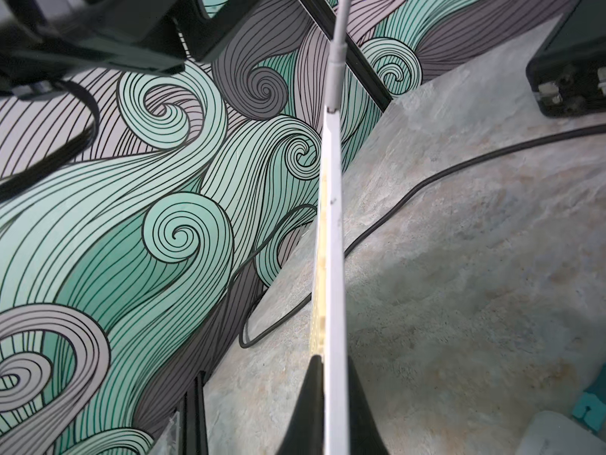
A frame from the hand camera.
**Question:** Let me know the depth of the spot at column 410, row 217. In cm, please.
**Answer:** approx. 31.2 cm

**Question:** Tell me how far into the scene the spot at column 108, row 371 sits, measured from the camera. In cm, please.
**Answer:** approx. 46.9 cm

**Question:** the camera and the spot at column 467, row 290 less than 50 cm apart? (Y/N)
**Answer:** Y

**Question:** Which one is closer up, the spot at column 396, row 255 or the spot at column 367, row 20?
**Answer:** the spot at column 396, row 255

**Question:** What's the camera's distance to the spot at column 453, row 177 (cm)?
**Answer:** approx. 29.4 cm

